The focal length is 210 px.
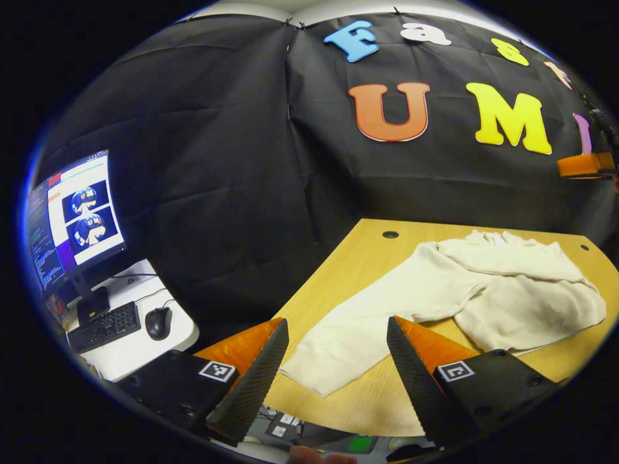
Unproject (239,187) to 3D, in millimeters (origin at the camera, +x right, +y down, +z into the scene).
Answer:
(-259, -181, 711)

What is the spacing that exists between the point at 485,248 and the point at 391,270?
28.1 cm

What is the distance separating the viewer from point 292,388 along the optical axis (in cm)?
19.2

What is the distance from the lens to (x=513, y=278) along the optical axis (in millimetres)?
250

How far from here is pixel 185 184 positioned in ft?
1.985

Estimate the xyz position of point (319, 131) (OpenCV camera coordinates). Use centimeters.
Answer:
(2.5, -44.5, 72.1)

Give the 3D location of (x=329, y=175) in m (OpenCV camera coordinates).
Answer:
(0.073, -0.256, 0.794)

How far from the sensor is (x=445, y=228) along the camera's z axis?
0.597 meters

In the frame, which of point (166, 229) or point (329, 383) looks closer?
point (329, 383)

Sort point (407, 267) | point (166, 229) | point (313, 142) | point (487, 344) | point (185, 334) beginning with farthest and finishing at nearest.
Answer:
point (313, 142) → point (166, 229) → point (407, 267) → point (185, 334) → point (487, 344)

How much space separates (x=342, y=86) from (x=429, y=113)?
1.188 feet

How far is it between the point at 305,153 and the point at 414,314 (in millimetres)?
751

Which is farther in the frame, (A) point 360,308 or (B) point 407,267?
(B) point 407,267

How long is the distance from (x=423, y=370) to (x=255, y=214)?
763 mm

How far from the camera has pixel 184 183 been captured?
0.603m

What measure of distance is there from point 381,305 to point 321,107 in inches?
31.03

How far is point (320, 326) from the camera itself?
0.294 m

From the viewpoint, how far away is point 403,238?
56.7 cm

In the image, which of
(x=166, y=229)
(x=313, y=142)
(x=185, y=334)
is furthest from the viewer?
(x=313, y=142)

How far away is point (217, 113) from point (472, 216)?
102.1cm

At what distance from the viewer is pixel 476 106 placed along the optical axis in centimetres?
39.6

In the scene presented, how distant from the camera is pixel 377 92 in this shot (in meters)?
0.574

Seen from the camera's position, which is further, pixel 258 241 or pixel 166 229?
pixel 258 241
